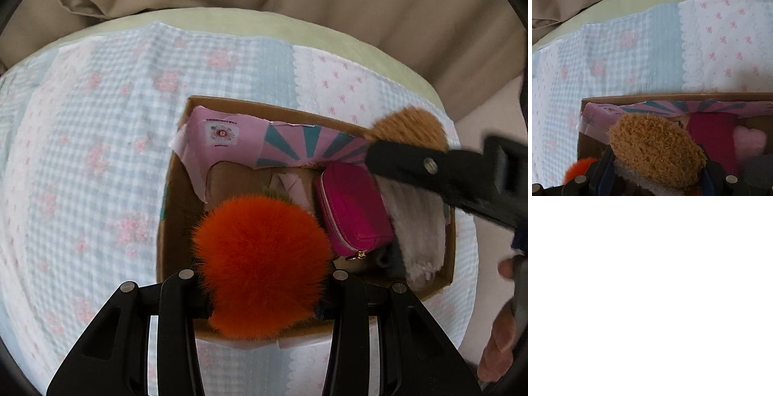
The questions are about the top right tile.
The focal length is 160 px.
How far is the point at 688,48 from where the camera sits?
0.931ft

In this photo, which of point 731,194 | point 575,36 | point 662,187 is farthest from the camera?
point 575,36

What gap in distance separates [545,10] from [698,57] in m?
0.57

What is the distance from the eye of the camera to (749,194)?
5.8cm

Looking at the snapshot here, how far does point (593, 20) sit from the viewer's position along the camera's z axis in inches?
17.26

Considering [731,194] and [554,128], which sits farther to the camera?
[554,128]

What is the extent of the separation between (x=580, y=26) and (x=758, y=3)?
0.50m

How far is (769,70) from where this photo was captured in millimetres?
214

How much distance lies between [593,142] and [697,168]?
19.2cm

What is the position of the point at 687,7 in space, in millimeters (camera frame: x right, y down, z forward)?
(73, -192, 301)

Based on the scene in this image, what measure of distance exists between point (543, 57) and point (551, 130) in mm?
309

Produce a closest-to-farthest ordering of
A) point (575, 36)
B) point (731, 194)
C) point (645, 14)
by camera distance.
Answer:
point (731, 194), point (645, 14), point (575, 36)

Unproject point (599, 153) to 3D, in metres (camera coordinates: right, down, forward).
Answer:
(-0.085, 0.088, 0.242)

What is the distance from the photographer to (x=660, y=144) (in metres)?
0.09

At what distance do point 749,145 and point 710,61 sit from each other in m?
0.15

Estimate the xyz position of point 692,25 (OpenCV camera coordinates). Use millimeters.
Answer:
(77, -141, 289)

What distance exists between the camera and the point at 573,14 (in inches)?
19.80

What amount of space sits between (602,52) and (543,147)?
0.35m

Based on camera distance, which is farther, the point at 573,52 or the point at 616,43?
the point at 573,52

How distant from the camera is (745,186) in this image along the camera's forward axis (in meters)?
0.06

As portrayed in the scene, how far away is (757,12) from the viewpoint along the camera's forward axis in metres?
0.23

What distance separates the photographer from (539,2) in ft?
1.29

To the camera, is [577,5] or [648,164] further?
[577,5]
